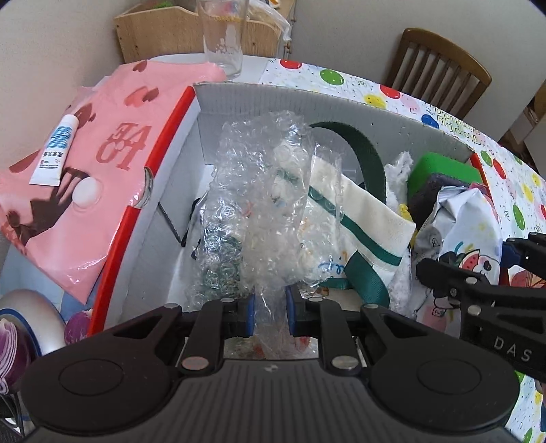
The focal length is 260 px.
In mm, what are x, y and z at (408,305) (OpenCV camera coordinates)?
(88, 50, 141)

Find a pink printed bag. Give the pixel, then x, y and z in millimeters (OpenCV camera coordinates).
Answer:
(102, 153), at (-207, -89, 256)

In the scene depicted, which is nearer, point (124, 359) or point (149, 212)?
point (124, 359)

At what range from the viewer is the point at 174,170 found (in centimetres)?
17.6

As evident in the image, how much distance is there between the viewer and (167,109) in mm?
279

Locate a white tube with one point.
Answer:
[56, 150]

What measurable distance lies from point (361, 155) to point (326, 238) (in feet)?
0.27

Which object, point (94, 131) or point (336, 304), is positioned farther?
point (94, 131)

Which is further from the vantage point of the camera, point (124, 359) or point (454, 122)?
point (454, 122)

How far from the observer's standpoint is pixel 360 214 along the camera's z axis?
146 millimetres

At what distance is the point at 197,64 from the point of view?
0.973 feet

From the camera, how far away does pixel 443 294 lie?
4.97 inches

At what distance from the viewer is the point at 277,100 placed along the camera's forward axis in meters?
0.19

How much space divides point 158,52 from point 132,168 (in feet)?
1.07

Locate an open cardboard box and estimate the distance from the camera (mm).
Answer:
[307, 102], 189 mm

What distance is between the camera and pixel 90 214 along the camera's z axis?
21.9 centimetres

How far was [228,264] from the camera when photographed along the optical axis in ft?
0.49

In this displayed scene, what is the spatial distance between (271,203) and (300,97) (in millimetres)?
98

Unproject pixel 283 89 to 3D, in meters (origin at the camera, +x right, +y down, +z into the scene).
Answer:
(0.010, -0.108, 0.182)

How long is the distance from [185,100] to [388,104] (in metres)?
0.34

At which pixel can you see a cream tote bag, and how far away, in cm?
(362, 211), 14.6 cm
